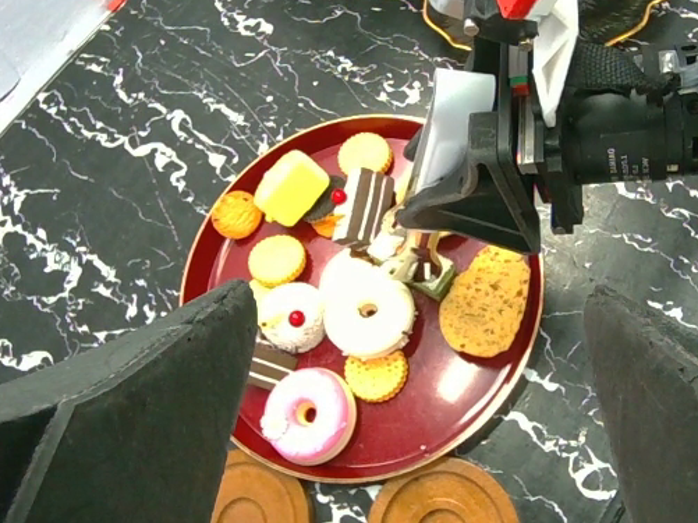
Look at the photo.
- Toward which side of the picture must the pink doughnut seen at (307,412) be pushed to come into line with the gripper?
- right
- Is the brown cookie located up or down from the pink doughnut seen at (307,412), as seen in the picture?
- up
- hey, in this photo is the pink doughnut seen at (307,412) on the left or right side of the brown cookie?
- left
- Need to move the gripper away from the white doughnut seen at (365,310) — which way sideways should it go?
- right
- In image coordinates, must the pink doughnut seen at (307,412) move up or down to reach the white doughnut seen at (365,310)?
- up
